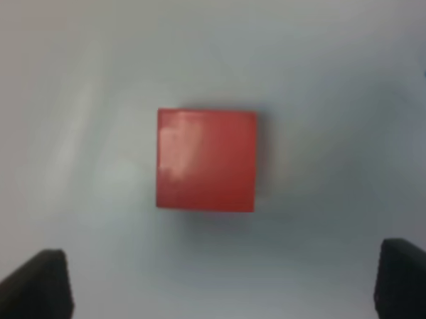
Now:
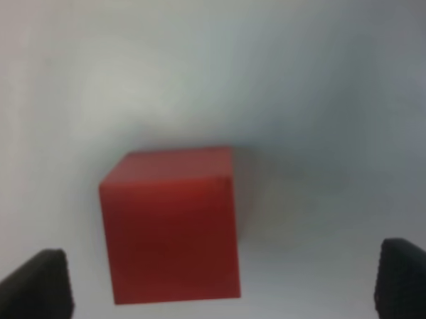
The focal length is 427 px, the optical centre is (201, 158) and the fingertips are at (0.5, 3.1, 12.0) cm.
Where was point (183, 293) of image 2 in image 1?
[209, 202]
